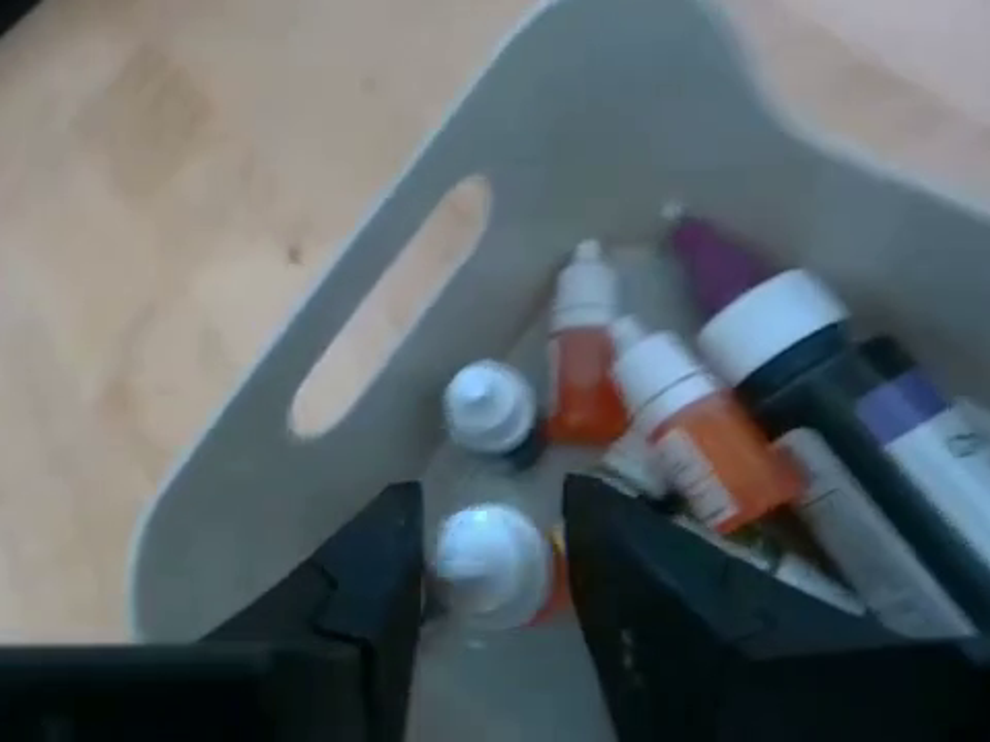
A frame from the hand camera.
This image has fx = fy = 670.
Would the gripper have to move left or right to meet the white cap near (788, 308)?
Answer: right
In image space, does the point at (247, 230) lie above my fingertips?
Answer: yes
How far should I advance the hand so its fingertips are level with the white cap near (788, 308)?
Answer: 2.9 centimetres
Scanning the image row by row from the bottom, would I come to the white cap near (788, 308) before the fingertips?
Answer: no
